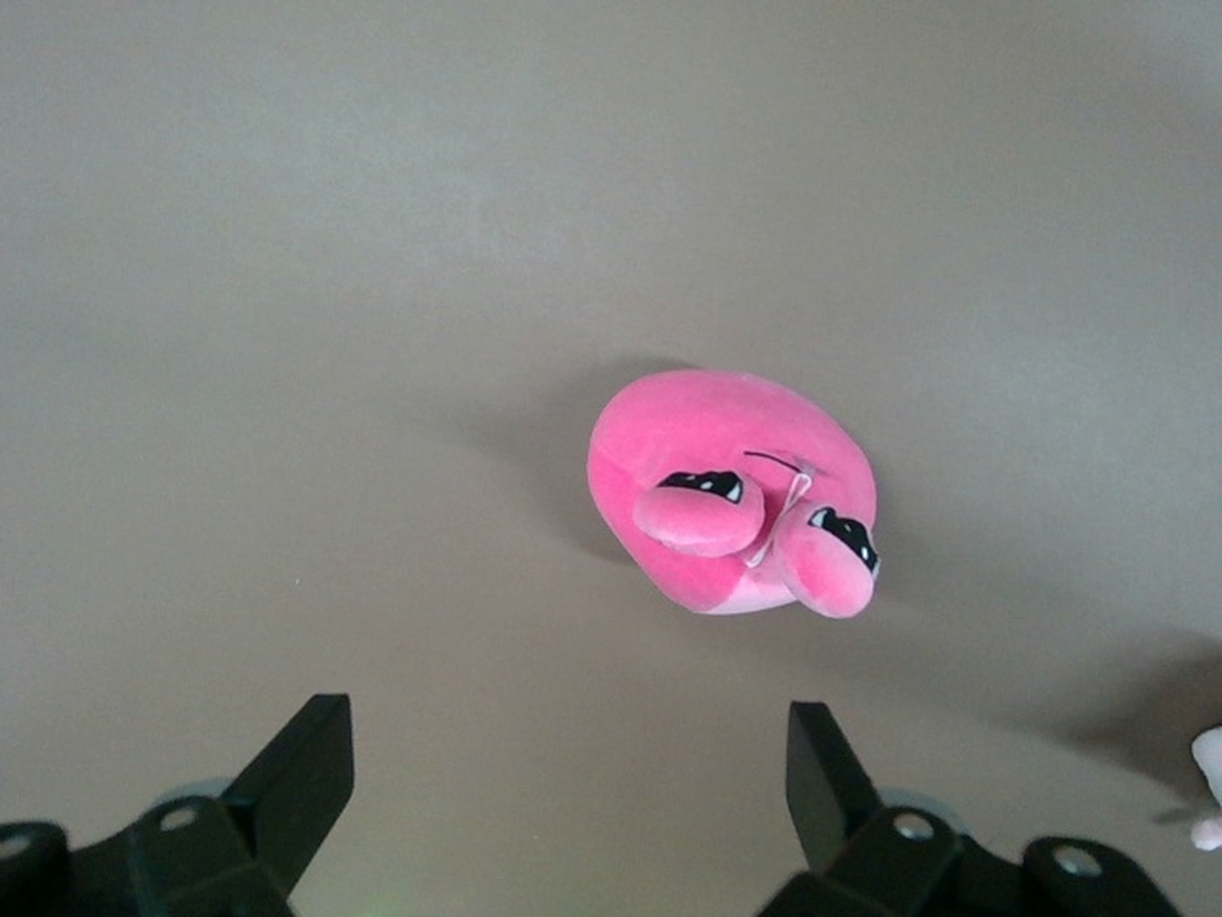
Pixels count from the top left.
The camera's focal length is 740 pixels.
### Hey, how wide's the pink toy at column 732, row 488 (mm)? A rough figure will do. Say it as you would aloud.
One hundred seventy-five millimetres.

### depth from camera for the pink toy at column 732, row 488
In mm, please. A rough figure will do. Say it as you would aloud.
Three hundred fifty millimetres.

